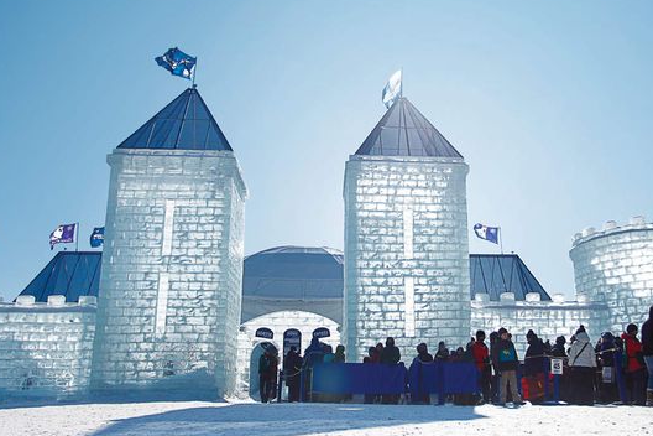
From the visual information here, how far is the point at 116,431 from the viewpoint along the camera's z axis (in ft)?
28.3

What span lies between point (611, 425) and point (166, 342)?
1397 cm

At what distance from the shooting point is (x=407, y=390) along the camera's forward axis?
1493cm

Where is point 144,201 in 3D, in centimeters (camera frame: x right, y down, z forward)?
(-530, -49, 2098)

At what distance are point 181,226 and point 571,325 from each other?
12.2 m

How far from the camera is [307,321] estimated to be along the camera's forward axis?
30.3 metres

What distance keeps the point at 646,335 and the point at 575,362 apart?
2.49 metres

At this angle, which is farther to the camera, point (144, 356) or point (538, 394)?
point (144, 356)

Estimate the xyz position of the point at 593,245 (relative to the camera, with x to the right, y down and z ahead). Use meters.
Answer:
(8.87, 0.92, 24.55)

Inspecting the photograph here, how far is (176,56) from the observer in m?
23.7

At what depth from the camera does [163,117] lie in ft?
75.4

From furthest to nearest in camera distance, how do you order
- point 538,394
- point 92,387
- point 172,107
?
point 172,107
point 92,387
point 538,394

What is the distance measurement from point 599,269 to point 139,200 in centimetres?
1487

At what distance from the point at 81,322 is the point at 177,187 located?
16.8 feet

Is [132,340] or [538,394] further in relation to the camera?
[132,340]

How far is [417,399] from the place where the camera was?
1478cm

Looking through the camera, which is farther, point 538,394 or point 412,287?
point 412,287

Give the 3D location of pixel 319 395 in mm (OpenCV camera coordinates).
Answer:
(-145, 3675, 15146)

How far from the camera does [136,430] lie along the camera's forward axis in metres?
8.71

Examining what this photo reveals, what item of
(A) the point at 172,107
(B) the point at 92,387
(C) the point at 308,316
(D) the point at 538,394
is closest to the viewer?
(D) the point at 538,394

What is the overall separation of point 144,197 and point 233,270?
11.3 ft

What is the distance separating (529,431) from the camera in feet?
25.8

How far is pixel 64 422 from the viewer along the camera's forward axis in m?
9.76
